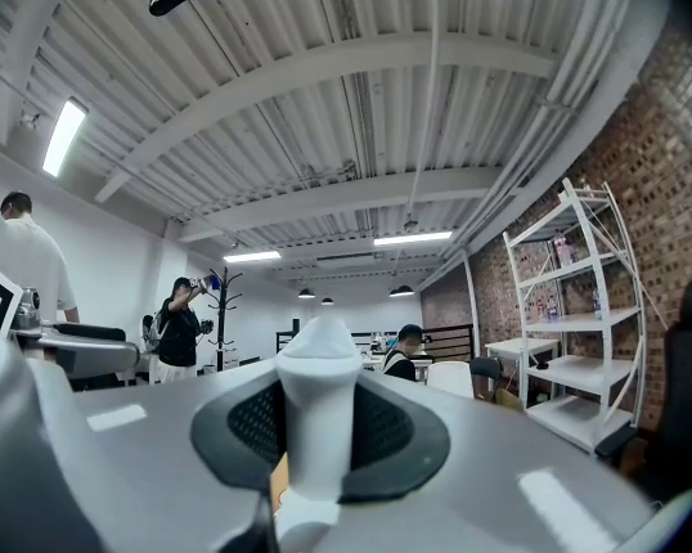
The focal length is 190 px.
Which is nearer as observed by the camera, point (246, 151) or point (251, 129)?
point (251, 129)

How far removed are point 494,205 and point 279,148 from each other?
2.78m

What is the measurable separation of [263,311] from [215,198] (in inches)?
141.10

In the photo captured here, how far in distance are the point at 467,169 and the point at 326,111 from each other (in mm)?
1841

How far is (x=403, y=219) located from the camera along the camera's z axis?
3399 mm

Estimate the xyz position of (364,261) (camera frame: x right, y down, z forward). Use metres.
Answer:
(0.438, -0.343, 4.503)

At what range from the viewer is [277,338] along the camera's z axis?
4253 mm

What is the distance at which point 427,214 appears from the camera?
10.464ft

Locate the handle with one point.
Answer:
[317,403]

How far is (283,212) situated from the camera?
7.867 feet

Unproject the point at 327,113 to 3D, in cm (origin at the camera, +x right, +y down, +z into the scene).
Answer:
(-13.4, -143.3, 137.4)

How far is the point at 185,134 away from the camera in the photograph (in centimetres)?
100.6

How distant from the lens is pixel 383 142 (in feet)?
5.70

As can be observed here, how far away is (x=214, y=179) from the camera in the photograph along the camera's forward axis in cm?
194.7

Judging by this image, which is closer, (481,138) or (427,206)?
(481,138)

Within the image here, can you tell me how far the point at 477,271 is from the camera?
11.315 feet

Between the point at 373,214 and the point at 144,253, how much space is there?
397.7 centimetres

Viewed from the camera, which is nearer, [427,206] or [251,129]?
[251,129]
